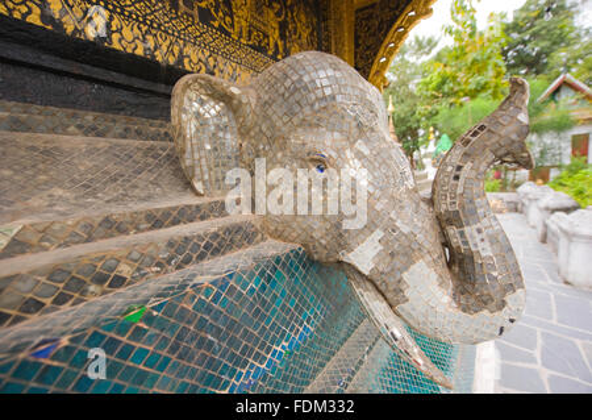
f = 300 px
Tell me how much more distant pixel (172, 221) is than pixel (75, 287). Report lengths in m. Answer in JSON.
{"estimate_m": 0.135}
Is the separation between the mosaic elephant sculpture and the camera under 0.2 meters? Answer in JSON.
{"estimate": false}
Is pixel (40, 92) nearer the camera than pixel (292, 105), or is it the reverse? Answer in JSON.
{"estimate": "pixel (292, 105)"}
Using depth, how far is the mosaic elephant sculpture at (401, 225) from pixel (40, 92)? Report lengths in m. Answer in JSON.
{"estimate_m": 0.706}
How far is it from pixel (75, 287) over to pixel (292, 105)? Report lengths in m. Answer in JSON.
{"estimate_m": 0.380}
